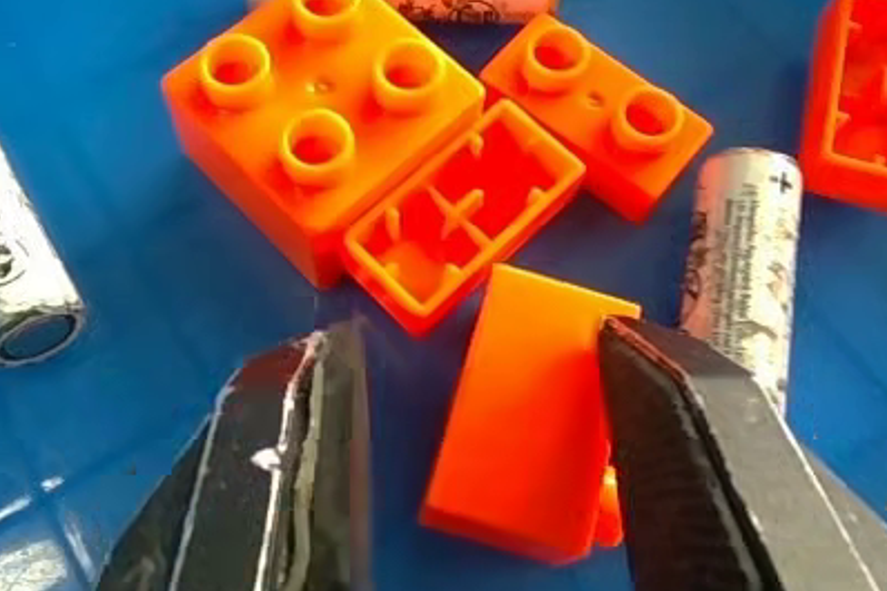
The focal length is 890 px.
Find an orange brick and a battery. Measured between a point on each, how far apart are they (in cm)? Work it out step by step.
Orange brick: at (308, 105), depth ≈ 11.3 cm
Battery: at (12, 284), depth ≈ 10.9 cm
Difference in the image plane ≈ 4.3 cm
Depth difference = 11.3 - 10.9 = 0.4 cm
Straight-line distance = √(difference in the image plane² + depth difference²) = √(4.3² + 0.4²) = 4.3 cm
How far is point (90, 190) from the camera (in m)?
0.13
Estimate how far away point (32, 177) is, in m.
0.13
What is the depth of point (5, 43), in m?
0.14
